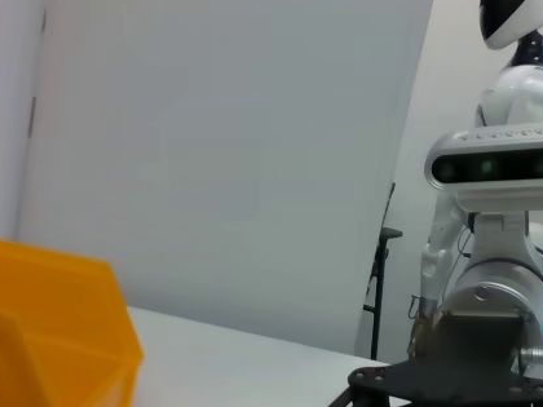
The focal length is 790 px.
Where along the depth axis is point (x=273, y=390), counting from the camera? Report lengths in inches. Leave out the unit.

26.6

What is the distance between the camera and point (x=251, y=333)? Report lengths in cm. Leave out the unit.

82.1

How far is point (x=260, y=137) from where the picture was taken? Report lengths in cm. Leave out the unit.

84.3

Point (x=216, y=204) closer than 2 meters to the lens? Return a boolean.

true

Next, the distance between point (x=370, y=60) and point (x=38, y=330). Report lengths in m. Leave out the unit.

0.453

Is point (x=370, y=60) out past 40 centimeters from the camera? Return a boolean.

true

